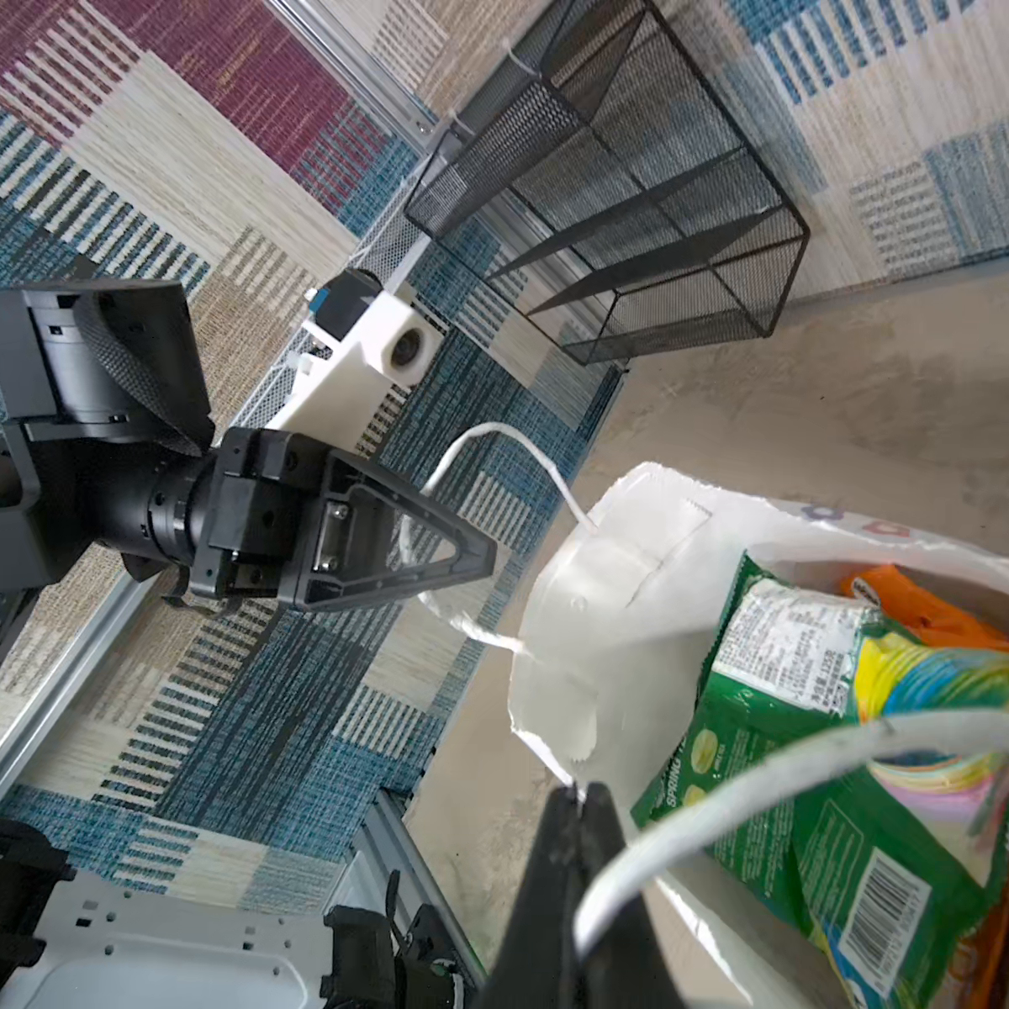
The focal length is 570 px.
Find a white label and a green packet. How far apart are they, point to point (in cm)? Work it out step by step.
White label: at (789, 632), depth ≈ 23.3 cm
Green packet: at (840, 859), depth ≈ 19.2 cm
Gap in the image plane ≈ 6.3 cm
Depth gap = 23.3 - 19.2 = 4.1 cm
Distance = √(gap in the image plane² + depth gap²) = √(6.3² + 4.1²) = 7.5 cm
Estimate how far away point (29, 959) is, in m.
0.322
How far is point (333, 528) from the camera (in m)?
0.247
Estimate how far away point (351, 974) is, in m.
0.439
